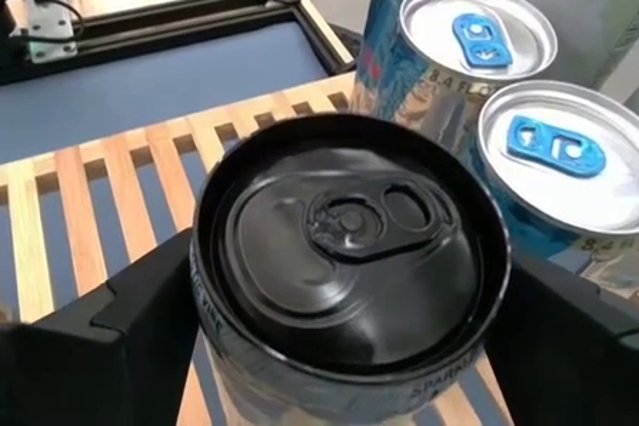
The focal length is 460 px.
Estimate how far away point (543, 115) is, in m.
0.127
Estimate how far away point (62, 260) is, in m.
0.245
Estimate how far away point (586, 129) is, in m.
0.125
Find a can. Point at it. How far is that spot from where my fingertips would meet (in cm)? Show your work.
Where the fingertips would meet: pixel (343, 249), depth ≈ 10.9 cm
Can: pixel (350, 256), depth ≈ 8.2 cm
Forward = object depth - fingertip depth = 8.2 - 10.9 = -2.7 cm
Right of the fingertips ≈ -0.1 cm
Down from the fingertips ≈ -0.3 cm
Distance = √(forward² + right² + down²) = √((-2.7)² + (-0.1)² + (-0.3)²) = 2.7 cm
